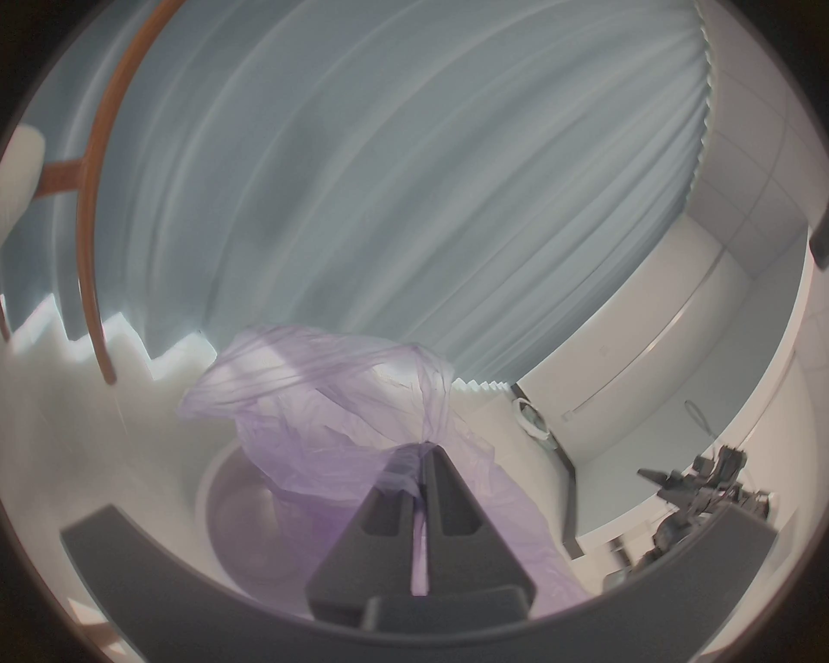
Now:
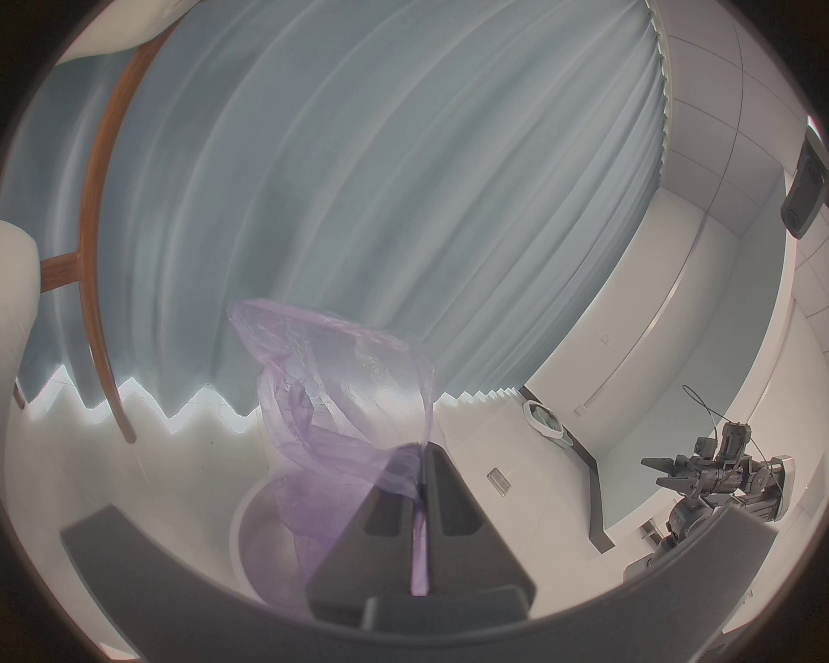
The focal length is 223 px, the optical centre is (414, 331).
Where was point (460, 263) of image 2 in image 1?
[479, 242]
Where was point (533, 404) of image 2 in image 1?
[522, 402]
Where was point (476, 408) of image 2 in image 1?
[467, 396]
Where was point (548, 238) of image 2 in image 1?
[569, 234]
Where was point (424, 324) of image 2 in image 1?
[433, 300]
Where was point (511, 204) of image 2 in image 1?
[540, 191]
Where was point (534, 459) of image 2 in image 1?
[517, 457]
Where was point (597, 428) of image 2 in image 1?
[582, 437]
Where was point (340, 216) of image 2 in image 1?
[365, 167]
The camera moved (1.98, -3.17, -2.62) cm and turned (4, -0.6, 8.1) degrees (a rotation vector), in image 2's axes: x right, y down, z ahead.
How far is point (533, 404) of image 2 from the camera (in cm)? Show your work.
In image 1: (522, 402)
Lens distortion: too large to triangulate
Depth: about 182.7 cm
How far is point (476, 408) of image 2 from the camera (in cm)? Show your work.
In image 1: (467, 396)
Lens distortion: small
With the camera's turn undone = (467, 396) rotated by (-4, 0.6, -8.1) degrees = (481, 405)
Shift in x = 481 - 476 = 5 px, too small to triangulate
Depth: about 131.4 cm
